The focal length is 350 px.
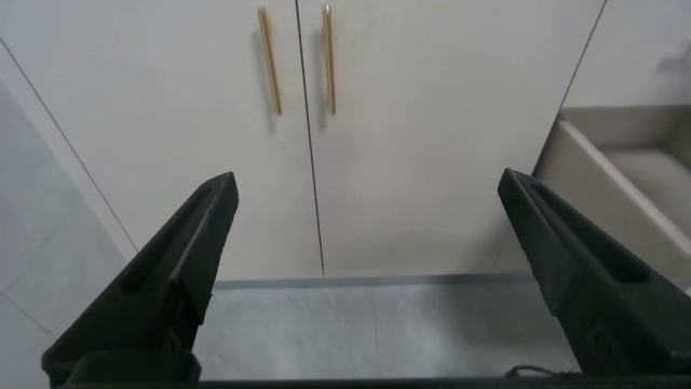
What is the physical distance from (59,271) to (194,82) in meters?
0.38

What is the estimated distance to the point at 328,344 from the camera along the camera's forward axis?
2.658 ft

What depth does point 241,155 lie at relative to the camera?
1.913ft

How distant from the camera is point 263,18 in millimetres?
423

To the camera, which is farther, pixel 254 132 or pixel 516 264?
pixel 516 264

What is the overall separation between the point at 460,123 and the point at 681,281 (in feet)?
1.11

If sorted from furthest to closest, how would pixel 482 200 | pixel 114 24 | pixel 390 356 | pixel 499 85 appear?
1. pixel 390 356
2. pixel 482 200
3. pixel 499 85
4. pixel 114 24

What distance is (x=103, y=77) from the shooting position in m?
0.48

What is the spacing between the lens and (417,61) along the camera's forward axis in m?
0.49

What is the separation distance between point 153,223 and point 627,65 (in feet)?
2.74

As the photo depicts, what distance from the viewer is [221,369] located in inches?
30.20

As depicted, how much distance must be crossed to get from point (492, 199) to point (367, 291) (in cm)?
40.3

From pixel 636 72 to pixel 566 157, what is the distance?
15.2 cm

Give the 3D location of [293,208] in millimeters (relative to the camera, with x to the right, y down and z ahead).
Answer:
(-96, 16, 670)

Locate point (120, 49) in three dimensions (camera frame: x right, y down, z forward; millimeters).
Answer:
(-295, -199, 459)

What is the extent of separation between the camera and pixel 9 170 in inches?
18.66

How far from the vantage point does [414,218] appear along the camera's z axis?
0.71m

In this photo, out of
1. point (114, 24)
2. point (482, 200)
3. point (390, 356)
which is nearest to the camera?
point (114, 24)

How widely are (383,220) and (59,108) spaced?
0.56 m

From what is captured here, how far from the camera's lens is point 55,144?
0.54m

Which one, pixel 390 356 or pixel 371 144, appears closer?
pixel 371 144

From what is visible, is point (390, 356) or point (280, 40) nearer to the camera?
point (280, 40)

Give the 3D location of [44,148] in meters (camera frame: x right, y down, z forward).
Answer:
(-0.460, -0.079, 0.533)
